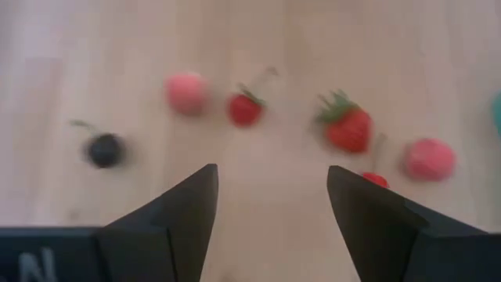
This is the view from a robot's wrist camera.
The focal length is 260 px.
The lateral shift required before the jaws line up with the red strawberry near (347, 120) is 5.7 cm right.
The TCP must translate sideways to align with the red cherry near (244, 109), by 1.5 cm left.
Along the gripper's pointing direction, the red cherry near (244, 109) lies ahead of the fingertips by 8.7 cm.
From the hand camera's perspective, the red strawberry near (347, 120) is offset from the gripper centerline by 0.6 cm up.
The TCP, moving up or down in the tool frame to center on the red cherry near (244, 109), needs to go 1.1 cm up.
